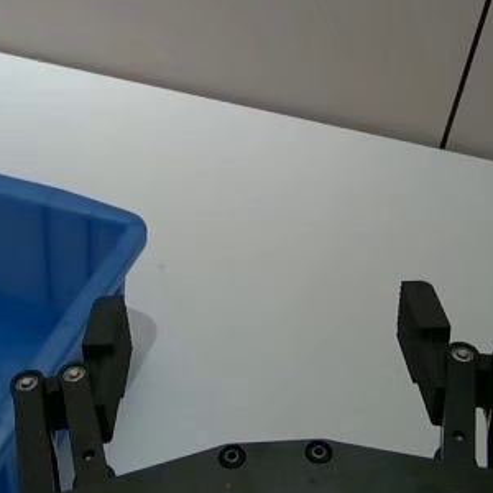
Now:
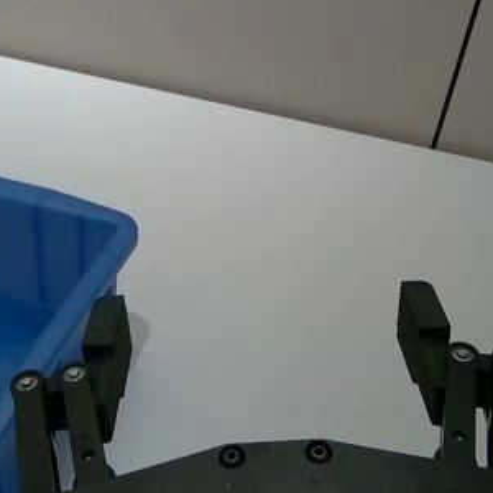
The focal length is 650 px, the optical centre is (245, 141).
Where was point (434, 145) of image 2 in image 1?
[443, 145]
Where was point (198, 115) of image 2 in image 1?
[205, 115]
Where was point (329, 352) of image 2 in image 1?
[338, 354]
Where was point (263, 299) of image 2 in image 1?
[272, 300]
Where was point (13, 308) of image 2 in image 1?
[21, 307]
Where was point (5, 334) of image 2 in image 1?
[13, 334]
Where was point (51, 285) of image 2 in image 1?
[59, 284]
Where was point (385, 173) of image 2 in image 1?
[393, 173]
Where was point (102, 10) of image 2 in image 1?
[110, 9]
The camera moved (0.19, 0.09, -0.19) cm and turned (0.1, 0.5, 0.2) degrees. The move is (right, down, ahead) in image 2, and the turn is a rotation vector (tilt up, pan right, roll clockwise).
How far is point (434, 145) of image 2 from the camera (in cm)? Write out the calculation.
Match in image 1: (443, 145)
Lens distortion: small
Corrected for the turn = (443, 145) rotated by (-0.1, -0.5, -0.2) degrees = (437, 145)
Shift in x = 437 − 434 = 3 px, too small to triangulate
Estimated depth ≈ 55.3 cm
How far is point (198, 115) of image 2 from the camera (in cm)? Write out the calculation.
Match in image 1: (205, 115)
Lens distortion: small
Corrected for the turn = (205, 115) rotated by (-0.1, -0.5, -0.2) degrees = (199, 116)
Shift in x = 199 − 198 = 1 px, too small to triangulate
Estimated depth ≈ 54.4 cm
